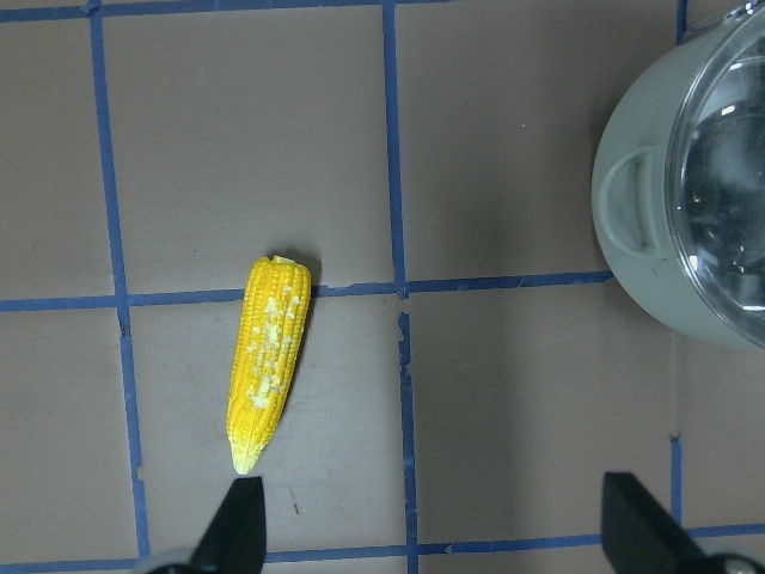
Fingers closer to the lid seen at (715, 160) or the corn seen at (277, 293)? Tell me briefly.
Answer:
The nearer one: the corn.
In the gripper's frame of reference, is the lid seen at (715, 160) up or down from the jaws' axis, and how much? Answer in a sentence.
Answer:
Go 0.126 m up.
